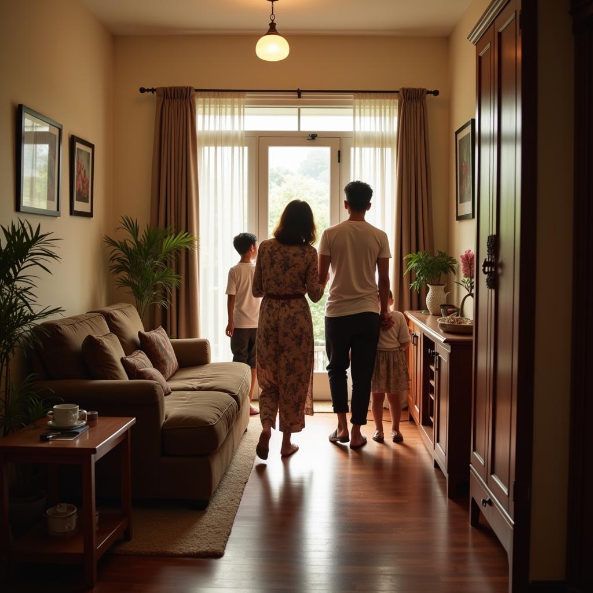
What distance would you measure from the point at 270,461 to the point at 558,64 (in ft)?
8.86

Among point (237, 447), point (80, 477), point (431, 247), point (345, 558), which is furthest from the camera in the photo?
point (431, 247)

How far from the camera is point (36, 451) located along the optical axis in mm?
2330

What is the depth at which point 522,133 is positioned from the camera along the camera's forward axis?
2.21 meters

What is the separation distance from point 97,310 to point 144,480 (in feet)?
4.40

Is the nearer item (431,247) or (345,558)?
(345,558)

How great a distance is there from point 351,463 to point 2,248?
235cm

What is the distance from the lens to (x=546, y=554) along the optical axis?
225 cm

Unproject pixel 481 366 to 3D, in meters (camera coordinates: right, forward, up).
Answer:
(0.84, 2.73, -0.32)

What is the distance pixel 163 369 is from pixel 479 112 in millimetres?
2451

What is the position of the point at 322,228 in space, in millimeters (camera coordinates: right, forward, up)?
(234, 5371, 606)

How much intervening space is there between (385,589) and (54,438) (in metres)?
1.43

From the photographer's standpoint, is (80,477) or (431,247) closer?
(80,477)

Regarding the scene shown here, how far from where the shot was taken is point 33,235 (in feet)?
9.65

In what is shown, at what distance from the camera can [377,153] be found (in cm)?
519

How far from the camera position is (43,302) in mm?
3691

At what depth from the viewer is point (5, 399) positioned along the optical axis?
112 inches

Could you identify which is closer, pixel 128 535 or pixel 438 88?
pixel 128 535

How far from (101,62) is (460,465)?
4038 mm

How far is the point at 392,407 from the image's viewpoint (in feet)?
13.7

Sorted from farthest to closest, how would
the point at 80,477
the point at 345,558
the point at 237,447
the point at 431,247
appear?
the point at 431,247
the point at 237,447
the point at 80,477
the point at 345,558

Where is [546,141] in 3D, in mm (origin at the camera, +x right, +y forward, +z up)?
(916, 2213, 570)

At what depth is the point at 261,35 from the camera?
16.8ft
